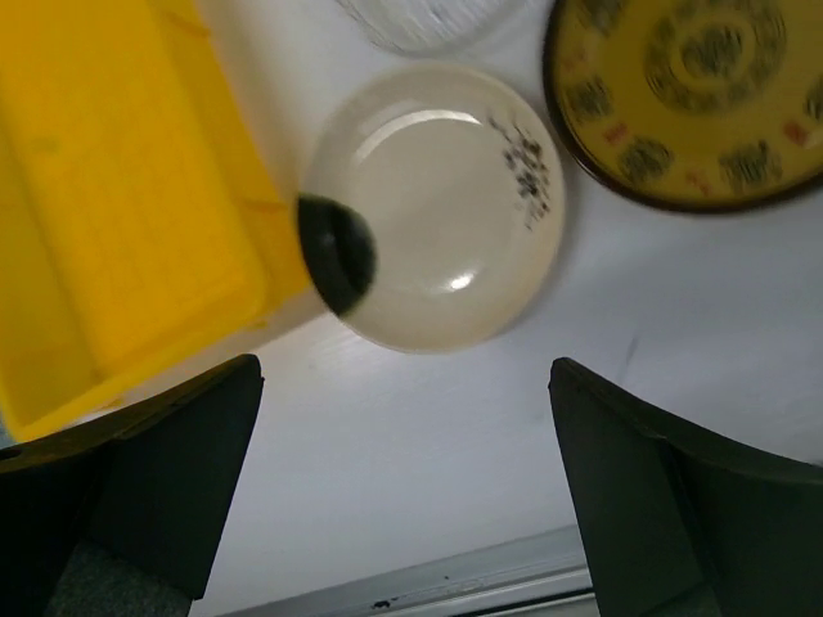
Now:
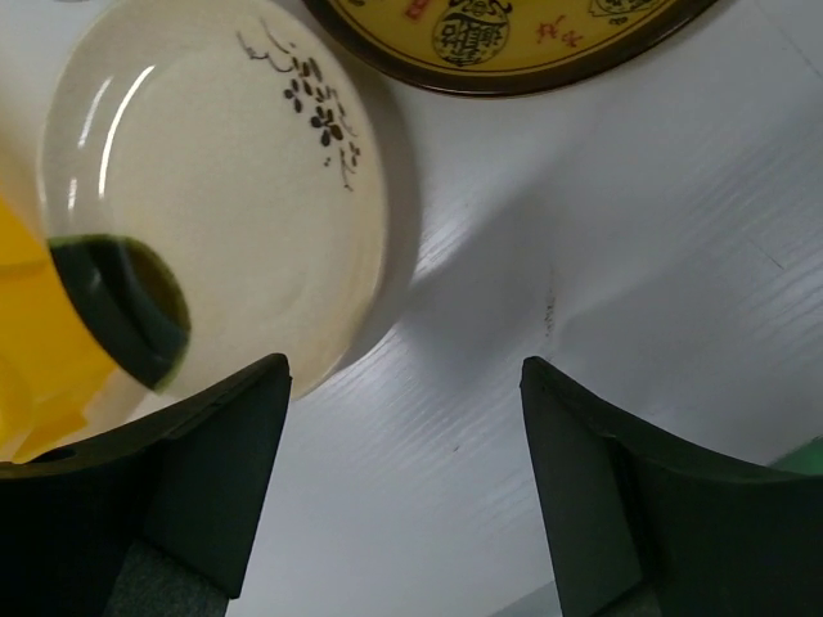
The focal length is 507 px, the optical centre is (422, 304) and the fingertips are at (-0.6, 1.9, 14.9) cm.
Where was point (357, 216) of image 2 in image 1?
[529, 248]
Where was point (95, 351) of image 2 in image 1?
[298, 277]
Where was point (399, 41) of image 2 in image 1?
[598, 153]
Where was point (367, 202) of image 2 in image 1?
[541, 242]
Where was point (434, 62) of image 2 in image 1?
[615, 173]
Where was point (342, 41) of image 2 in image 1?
[565, 142]
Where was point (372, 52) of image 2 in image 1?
[584, 158]
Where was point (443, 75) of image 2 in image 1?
[618, 182]
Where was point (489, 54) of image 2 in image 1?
[651, 181]
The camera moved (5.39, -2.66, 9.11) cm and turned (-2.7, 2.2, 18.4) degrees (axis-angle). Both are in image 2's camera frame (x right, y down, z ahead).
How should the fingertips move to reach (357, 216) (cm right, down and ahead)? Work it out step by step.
Match in image 1: (529, 248)
Lens distortion: small
Without the rotation = (529, 248) rotated by (2.7, -2.2, -18.4) degrees = (483, 197)
Shift in x = 483 - 357 = 126 px
Pixels from centre = 483 - 422 = 61 px
Depth = (focal length × move right - pixels from centre × move ahead) / shift = (507 × 5.39 - 61 × 9.11) / 126 = (2732.73 - 555.71) / 126 = 2177.02 / 126 = 17.3 cm
Right of the camera = (x - centre x) × depth / focal length = (357 - 422) × 17.3 / 507 = -2.2 cm
Down from the camera = (y - centre y) × depth / focal length = (216 - 304) × 17.3 / 507 = -3.0 cm
From the fingertips = (right, down, depth) - fingertips = (-2.2, -3.0, 17.3) - (-0.6, 1.9, 14.9) = (-1.6, -4.9, 2.4) cm
If I closed now, would that point be between the fingertips? no
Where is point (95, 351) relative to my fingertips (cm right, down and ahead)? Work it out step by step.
Match in image 1: (298, 277)
Lens distortion: small
Without the rotation = (298, 277) rotated by (2.7, -2.2, -18.4) degrees = (271, 297)
Shift in x = 271 - 95 = 176 px
Pixels from centre = 271 - 422 = -151 px
Depth = (focal length × move right - pixels from centre × move ahead) / shift = (507 × 5.39 - (-151) × 9.11) / 176 = (2732.73 - (-1375.61)) / 176 = 4108.34 / 176 = 23.3 cm
Right of the camera ≈ -15.2 cm
Down from the camera ≈ 2.2 cm
From the fingertips = (right, down, depth) - fingertips = (-15.2, 2.2, 23.3) - (-0.6, 1.9, 14.9) = (-14.6, 0.3, 8.4) cm
If I closed now, would that point be between the fingertips? no
